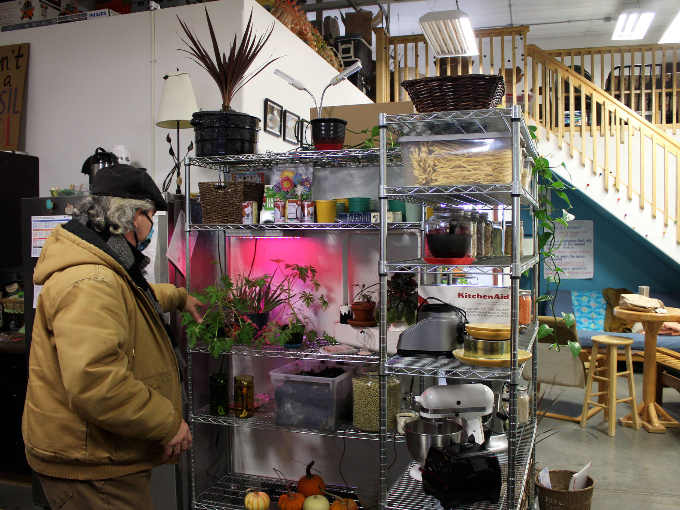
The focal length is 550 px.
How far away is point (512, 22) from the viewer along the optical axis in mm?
7677

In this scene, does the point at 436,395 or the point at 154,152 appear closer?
the point at 436,395

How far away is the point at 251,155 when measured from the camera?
2.57m

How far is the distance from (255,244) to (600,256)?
554cm

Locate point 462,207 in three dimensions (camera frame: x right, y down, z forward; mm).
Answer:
(607, -235, 2704)

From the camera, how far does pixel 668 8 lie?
703 cm

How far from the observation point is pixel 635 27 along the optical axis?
6128 mm

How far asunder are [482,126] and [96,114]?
7.78 feet

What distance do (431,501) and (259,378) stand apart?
4.13ft

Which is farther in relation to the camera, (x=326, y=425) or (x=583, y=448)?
(x=583, y=448)

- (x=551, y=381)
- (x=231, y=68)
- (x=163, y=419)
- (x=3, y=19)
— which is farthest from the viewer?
(x=551, y=381)

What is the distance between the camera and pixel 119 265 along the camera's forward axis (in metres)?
1.70

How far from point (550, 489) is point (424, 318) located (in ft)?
3.92

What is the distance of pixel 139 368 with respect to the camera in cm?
178

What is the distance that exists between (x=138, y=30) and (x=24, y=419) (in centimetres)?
239

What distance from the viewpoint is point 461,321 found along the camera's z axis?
7.60 feet

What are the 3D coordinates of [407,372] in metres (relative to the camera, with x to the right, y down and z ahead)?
(0.26, 0.45, 2.08)

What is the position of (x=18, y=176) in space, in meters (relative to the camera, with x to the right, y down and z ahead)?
(-2.03, -0.50, 3.44)

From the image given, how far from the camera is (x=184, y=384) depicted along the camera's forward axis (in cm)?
275

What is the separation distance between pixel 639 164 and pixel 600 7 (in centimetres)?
218

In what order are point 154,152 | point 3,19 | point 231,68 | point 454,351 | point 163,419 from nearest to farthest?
point 163,419 < point 454,351 < point 231,68 < point 154,152 < point 3,19

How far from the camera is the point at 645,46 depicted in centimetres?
694

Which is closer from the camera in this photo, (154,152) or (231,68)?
(231,68)
